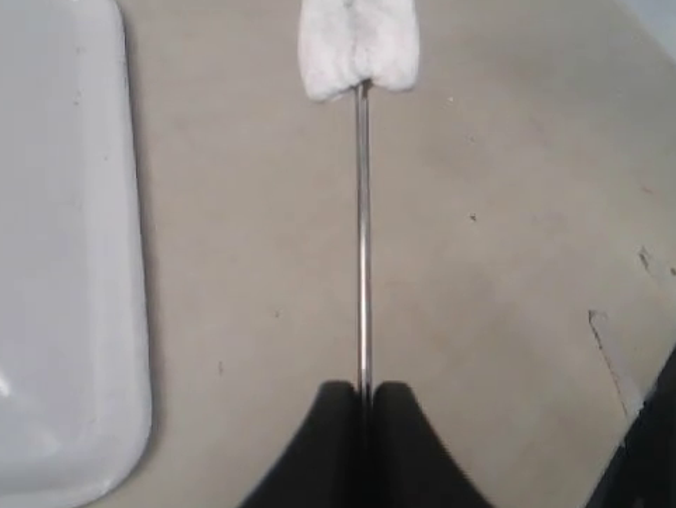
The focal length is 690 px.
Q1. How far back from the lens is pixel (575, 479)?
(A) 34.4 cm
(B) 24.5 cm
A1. A

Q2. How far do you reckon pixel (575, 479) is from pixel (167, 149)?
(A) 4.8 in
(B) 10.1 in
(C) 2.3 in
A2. B

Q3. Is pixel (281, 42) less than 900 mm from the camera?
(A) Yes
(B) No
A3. A

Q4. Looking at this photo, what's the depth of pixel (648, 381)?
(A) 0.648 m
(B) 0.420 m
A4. B

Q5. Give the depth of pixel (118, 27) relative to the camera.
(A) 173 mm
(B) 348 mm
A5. B

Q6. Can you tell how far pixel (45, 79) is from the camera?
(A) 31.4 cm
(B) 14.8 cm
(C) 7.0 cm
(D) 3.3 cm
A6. A

